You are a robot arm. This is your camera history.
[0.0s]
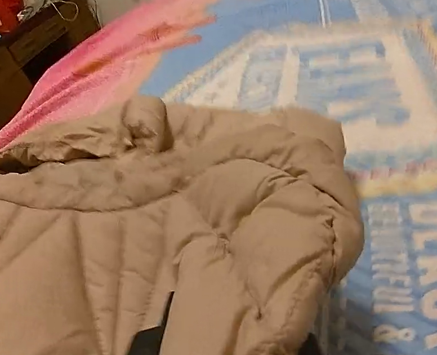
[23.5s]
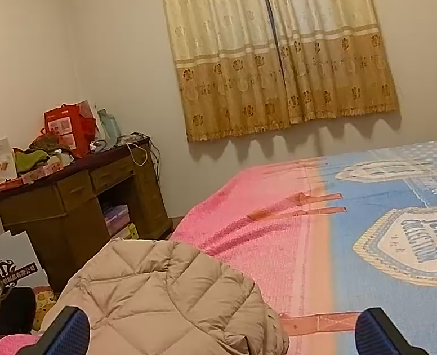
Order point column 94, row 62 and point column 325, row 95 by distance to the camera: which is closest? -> point column 325, row 95
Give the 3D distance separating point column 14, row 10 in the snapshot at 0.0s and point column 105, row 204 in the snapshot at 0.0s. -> approx. 226.3 centimeters
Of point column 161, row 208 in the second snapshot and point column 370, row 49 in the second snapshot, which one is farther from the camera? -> point column 161, row 208 in the second snapshot
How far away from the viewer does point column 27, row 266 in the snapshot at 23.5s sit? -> approx. 164.6 centimeters
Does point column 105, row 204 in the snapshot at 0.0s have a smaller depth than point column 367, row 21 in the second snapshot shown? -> yep
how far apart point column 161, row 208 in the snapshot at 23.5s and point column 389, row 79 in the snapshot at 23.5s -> approx. 182.1 centimeters
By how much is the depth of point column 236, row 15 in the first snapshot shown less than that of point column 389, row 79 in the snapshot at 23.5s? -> 140.8 centimeters
